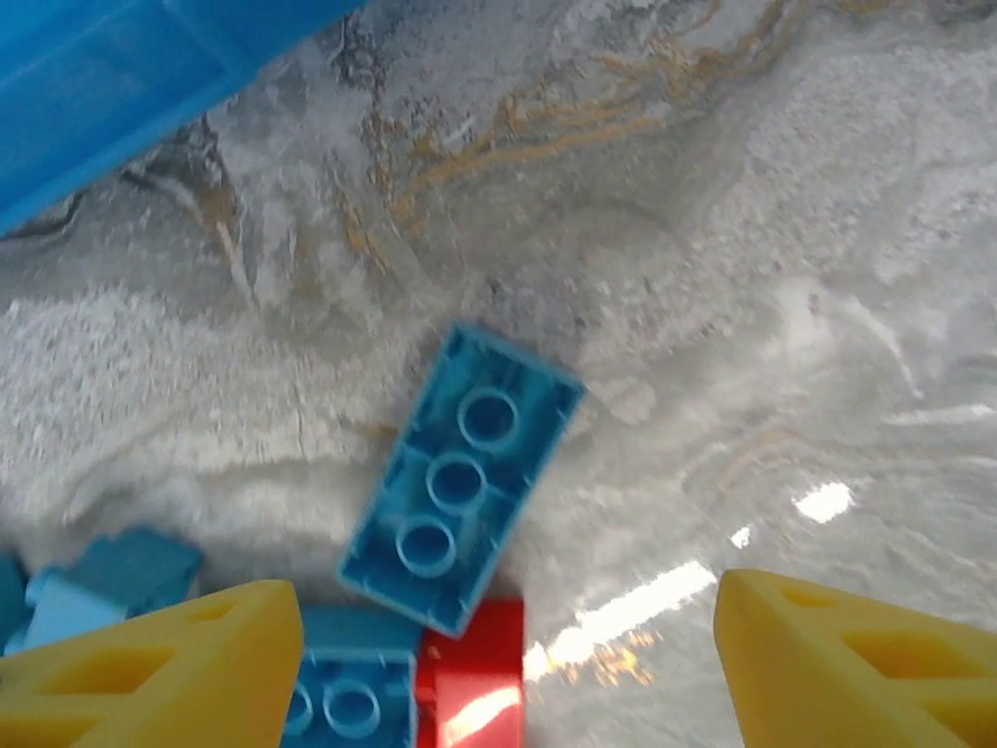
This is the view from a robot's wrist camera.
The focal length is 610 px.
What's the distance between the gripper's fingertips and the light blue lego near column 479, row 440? Around 4.3 cm.
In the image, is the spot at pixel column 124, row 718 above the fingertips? No.
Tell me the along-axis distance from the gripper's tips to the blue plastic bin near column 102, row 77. Around 4.6 cm.
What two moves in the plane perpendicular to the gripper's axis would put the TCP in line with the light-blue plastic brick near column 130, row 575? Left: 8.8 cm, then down: 3.1 cm.
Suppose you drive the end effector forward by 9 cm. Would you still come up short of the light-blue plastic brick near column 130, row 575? No.
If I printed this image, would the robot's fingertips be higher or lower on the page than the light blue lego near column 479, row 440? Lower.
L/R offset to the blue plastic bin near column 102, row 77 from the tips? Left: 6.9 cm.
